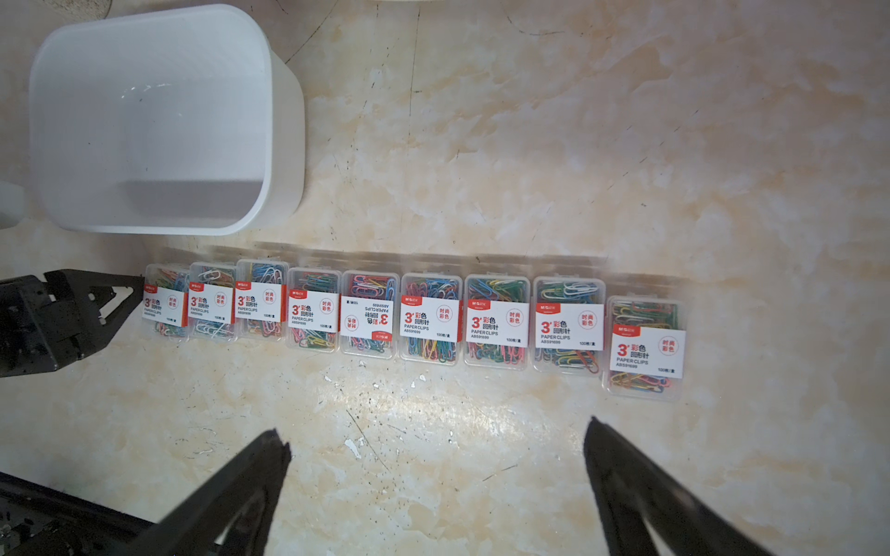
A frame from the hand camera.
1. What side-to-side motion aligns the claw with the white storage box at (283, 143)? Give it in cm. Roughly is fine. Leave out the unit. Use signs: + is right.
-13
2. in the cam frame, jaws up or down toward the white storage box at (283, 143)
up
3. Tell me the along-axis distance from the gripper's tips to the white storage box at (283, 143). Give it in cm. Roughly is fine. Leave out the unit.
21
